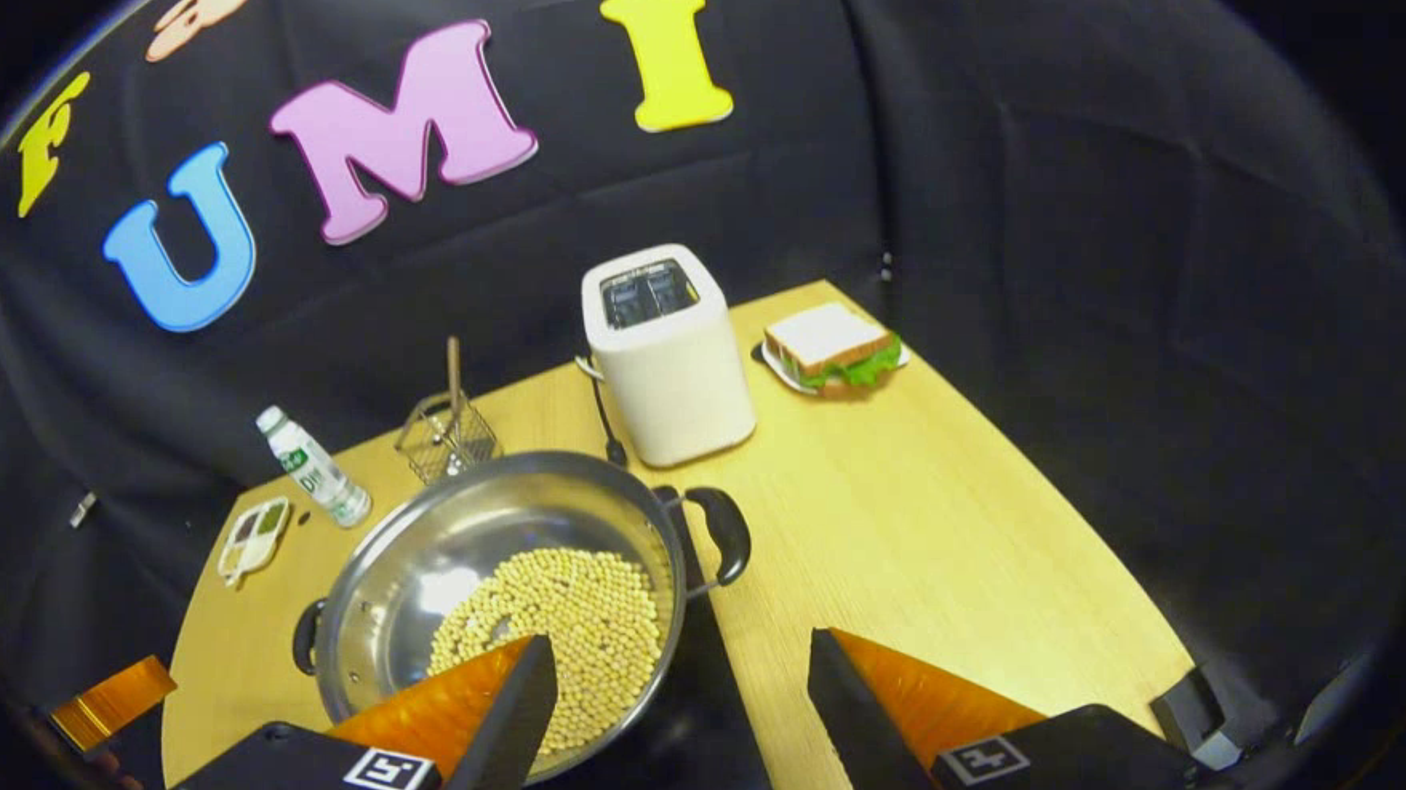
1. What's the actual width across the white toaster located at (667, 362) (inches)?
About 4.7 in, judging by the image.
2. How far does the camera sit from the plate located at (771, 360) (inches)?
Estimated at 23.0 in.
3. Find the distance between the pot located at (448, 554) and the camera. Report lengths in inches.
The depth is 15.1 in.
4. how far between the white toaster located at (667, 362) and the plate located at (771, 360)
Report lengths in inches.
I'd say 7.9 in.
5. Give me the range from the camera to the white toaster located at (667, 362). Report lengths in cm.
42.5 cm from the camera.
